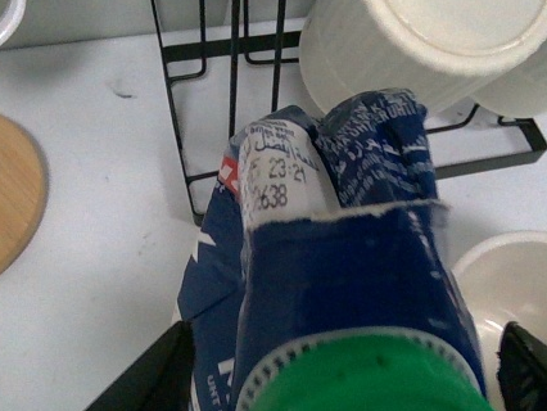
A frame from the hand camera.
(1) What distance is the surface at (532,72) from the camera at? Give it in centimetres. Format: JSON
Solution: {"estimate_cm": 22.0}
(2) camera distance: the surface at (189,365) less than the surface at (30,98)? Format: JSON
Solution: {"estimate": true}
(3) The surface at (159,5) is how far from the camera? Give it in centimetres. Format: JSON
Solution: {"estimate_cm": 33.1}
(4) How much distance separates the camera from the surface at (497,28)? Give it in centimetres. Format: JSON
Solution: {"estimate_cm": 16.5}
